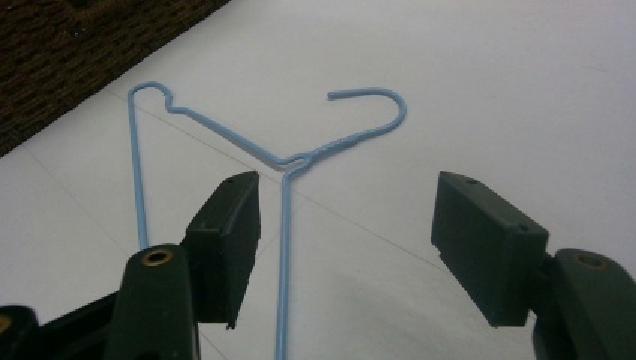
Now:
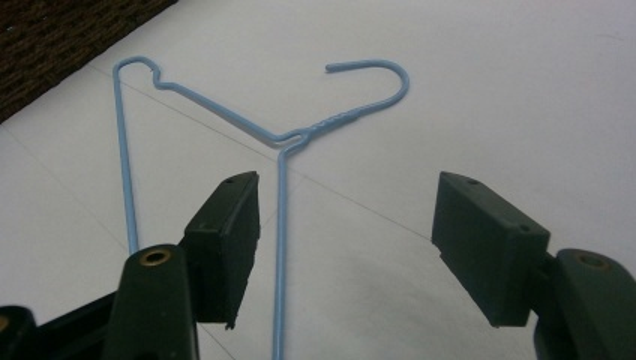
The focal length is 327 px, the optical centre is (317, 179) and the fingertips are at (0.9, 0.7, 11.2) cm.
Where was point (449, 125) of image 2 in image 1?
[444, 149]
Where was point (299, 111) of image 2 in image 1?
[302, 136]
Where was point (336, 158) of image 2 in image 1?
[337, 181]
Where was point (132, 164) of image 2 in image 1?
[144, 184]
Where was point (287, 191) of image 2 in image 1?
[290, 212]
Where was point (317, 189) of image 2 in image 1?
[318, 211]
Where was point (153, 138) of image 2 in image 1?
[165, 160]
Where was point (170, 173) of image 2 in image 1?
[180, 193]
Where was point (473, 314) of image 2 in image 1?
[464, 332]
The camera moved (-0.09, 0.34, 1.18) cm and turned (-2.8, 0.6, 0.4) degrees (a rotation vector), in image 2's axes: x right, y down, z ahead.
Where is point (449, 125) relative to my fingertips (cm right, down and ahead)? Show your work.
In image 1: (444, 149)
Lens distortion: small
With the camera's turn undone = (444, 149) rotated by (2.8, -0.6, -0.4) degrees = (441, 132)
Shift in x = 441 - 449 = -8 px, too small to triangulate
Depth ≈ 18.8 cm
Right of the camera = (x - centre x) × depth / focal length = (449 - 317) × 18.8 / 327 = 7.6 cm
Down from the camera = (y - centre y) × depth / focal length = (125 - 179) × 18.8 / 327 = -3.1 cm
Offset = (right, down, depth) - fingertips = (7.6, -3.1, 18.8) - (0.9, 0.7, 11.2) = (6.7, -3.8, 7.6) cm
Between the fingers? no
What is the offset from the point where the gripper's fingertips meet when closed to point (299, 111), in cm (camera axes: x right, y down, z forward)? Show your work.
In image 1: (302, 136)
Lens distortion: small
With the camera's turn undone = (302, 136) rotated by (2.8, -0.6, -0.4) degrees = (298, 120)
Shift in y = 120 - 111 = 9 px, too small to triangulate
Depth ≈ 22.1 cm
Right of the camera = (x - centre x) × depth / focal length = (299 - 317) × 22.1 / 327 = -1.2 cm
Down from the camera = (y - centre y) × depth / focal length = (111 - 179) × 22.1 / 327 = -4.6 cm
Offset = (right, down, depth) - fingertips = (-1.2, -4.6, 22.1) - (0.9, 0.7, 11.2) = (-2.1, -5.3, 10.9) cm
Between the fingers? no
